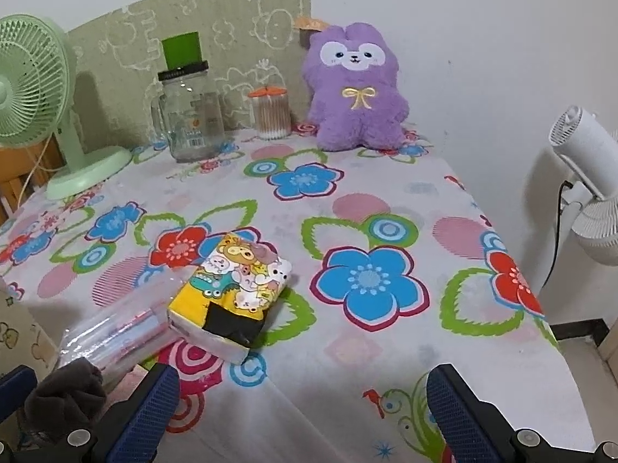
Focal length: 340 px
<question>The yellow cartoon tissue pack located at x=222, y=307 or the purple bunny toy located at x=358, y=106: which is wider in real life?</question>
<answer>purple bunny toy</answer>
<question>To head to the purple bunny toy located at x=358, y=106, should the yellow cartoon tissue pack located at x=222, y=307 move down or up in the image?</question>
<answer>up</answer>
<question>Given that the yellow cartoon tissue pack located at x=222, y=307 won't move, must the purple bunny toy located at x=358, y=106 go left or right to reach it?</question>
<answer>left</answer>
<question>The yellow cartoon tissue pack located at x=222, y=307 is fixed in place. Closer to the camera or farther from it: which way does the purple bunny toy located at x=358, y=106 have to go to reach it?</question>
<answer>closer</answer>
